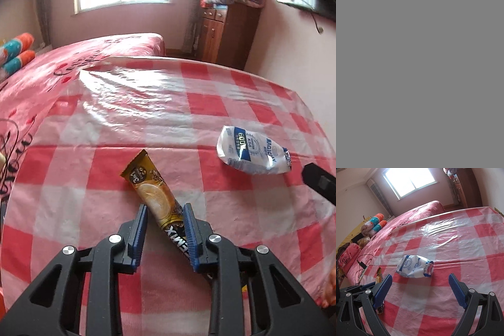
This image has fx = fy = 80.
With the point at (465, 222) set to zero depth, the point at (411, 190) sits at 72.5 inches.
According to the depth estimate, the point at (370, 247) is 40.6 inches from the camera.
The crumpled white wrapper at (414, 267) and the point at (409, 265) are 0.6 inches apart.
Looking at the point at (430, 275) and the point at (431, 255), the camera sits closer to the point at (430, 275).
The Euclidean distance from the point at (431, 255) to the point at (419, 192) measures 100.6 inches.
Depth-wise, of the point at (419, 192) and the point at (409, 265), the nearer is the point at (409, 265).
